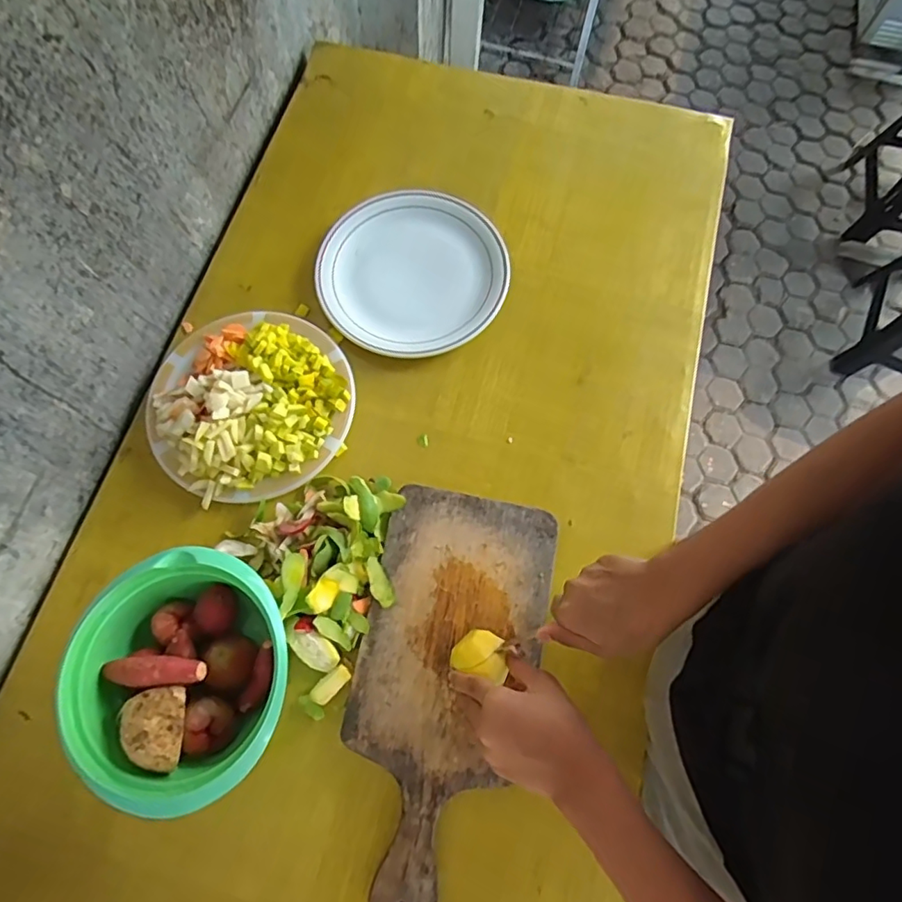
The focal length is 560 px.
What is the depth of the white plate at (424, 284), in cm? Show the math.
Opposite edges: (314, 274), (511, 274)
Real size ≈ 23.4 cm
Size in the image = 511 − 314 = 197 px
Depth = focal length × real size ÷ size in the image = 560 × 23.4 ÷ 197 = 66.5 cm
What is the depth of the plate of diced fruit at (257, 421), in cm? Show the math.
Opposite edges: (145, 409), (355, 409)
Real size ≈ 22.8 cm
Size in the image = 355 − 145 = 210 px
Depth = focal length × real size ÷ size in the image = 560 × 22.8 ÷ 210 = 60.8 cm
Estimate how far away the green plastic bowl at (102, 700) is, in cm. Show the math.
Opposite edges: (171, 548), (171, 819)
Real size ≈ 24.1 cm
Size in the image = 819 − 548 = 271 px
Depth = focal length × real size ÷ size in the image = 560 × 24.1 ÷ 271 = 49.8 cm
